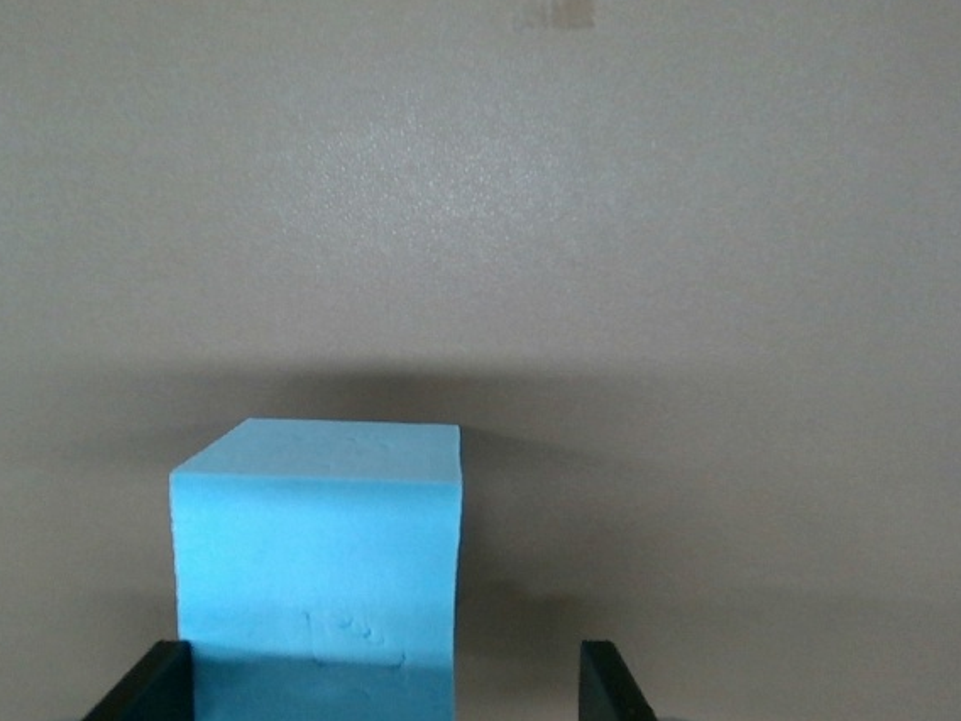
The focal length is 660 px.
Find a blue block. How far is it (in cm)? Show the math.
Location: (317, 525)
Opposite edges: (177, 573), (454, 581)
Span in the image = √((454 - 177)² + (581 - 573)²) = 277 px
True span ≈ 5.7 cm
Depth = focal length · true span / span in the image = 660 · 5.7 / 277 = 13.6 cm
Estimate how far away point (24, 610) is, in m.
0.199
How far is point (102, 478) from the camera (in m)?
0.192
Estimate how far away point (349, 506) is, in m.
0.131
